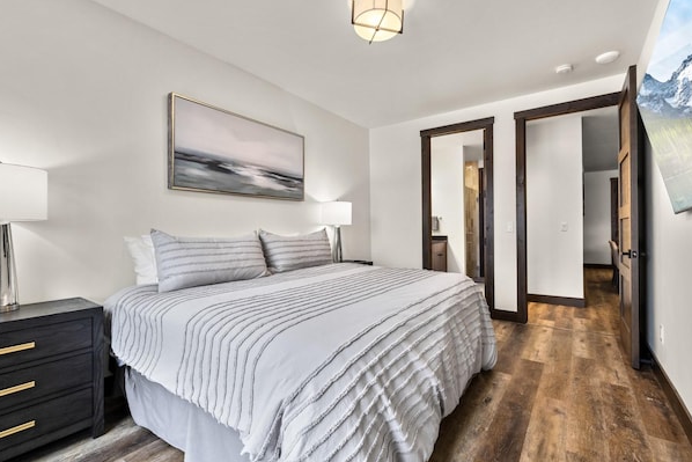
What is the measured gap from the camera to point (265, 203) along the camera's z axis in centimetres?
320

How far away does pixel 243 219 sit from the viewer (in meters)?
2.98

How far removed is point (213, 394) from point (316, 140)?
3.07 meters

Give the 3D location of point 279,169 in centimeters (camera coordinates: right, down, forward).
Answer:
(-65, -60, 331)

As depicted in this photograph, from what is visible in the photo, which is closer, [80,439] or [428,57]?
[80,439]

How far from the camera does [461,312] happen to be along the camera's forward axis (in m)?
2.01

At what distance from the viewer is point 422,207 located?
441 centimetres

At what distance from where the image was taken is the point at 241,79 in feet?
9.78

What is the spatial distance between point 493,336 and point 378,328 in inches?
56.3

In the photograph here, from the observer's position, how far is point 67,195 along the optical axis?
1977 mm

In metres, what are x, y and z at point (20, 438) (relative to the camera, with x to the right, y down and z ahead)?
(-1.44, 0.91, 1.51)

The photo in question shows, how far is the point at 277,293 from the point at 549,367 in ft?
6.82

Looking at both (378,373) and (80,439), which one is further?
(80,439)

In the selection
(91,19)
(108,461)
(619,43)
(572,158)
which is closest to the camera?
(108,461)

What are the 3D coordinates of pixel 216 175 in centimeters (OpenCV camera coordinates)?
(-104, -45, 275)

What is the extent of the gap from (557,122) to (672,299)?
3.22 metres

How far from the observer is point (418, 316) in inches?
61.7

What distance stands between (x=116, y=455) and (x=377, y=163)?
159 inches

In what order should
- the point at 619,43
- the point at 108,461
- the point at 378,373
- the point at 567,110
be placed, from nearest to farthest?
the point at 378,373, the point at 108,461, the point at 619,43, the point at 567,110

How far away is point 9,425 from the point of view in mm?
1483

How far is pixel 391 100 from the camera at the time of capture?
12.3 ft

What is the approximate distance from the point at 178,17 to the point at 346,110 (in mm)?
2113

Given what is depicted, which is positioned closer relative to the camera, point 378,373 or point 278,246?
point 378,373
